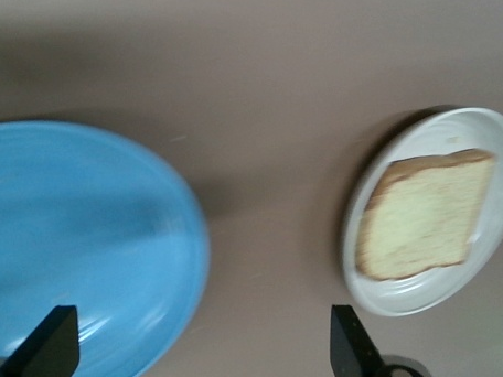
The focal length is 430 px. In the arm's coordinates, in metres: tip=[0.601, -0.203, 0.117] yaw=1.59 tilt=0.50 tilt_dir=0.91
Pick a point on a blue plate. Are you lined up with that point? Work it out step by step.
Blue plate: at (20, 236)
Where the gripper would land: (140, 185)
Offset right in the image ≈ -0.073 m
Offset up in the image ≈ -0.019 m
Image right, in the arm's axes = (cos(yaw), sin(yaw)) = (cos(1.59), sin(1.59)) = (-0.019, 1.000)
Image up, in the arm's axes = (-sin(yaw), cos(yaw)) = (-1.000, -0.019)
Move = offset right × image right + offset up × image up = -0.073 × (-0.019, 1.000) + (-0.019) × (-1.000, -0.019) = (0.020, -0.073) m
New position = tip + move = (0.601, -0.203) + (0.020, -0.073) = (0.621, -0.276) m
Distance to move = √(0.020² + (-0.073)²) = 0.076 m
Lined up (within 0.02 m)? 0.076 ≥ 0.02, so no
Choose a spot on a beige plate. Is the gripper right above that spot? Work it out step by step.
Beige plate: at (499, 165)
Where the gripper would land: (140, 185)
Offset right in the image ≈ 0.334 m
Offset up in the image ≈ -0.050 m (measured parallel to the ground, though from here the point appears above the landing spot)
Image right, in the arm's axes = (cos(yaw), sin(yaw)) = (cos(1.59), sin(1.59)) = (-0.019, 1.000)
Image up, in the arm's axes = (-sin(yaw), cos(yaw)) = (-1.000, -0.019)
Move = offset right × image right + offset up × image up = 0.334 × (-0.019, 1.000) + (-0.050) × (-1.000, -0.019) = (0.044, 0.335) m
New position = tip + move = (0.601, -0.203) + (0.044, 0.335) = (0.645, 0.132) m
Distance to move = √(0.044² + 0.335²) = 0.338 m
Lined up (within 0.02 m)? 0.338 ≥ 0.02, so no
